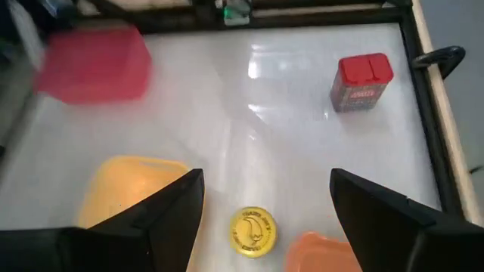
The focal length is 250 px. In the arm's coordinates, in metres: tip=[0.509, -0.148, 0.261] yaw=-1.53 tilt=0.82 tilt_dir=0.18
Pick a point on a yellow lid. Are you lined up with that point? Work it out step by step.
Yellow lid: at (253, 230)
Spot straight below the gripper: (280, 230)
Offset right in the picture ≈ -0.027 m
Offset up in the picture ≈ -0.007 m
Picture right, in the arm's axes = (cos(yaw), sin(yaw)) = (cos(-1.53), sin(-1.53)) = (0.041, -0.999)
Picture up, in the arm's axes = (-sin(yaw), cos(yaw)) = (0.999, 0.041)
Move = offset right × picture right + offset up × picture up = -0.027 × (0.041, -0.999) + (-0.007) × (0.999, 0.041) = (-0.008, 0.027) m
Target = tip + move = (0.509, -0.148) + (-0.008, 0.027) = (0.501, -0.121) m
Length of the move = √((-0.008)² + 0.027²) = 0.028 m
Lined up (within 0.02 m)? 0.028 ≥ 0.02, so no
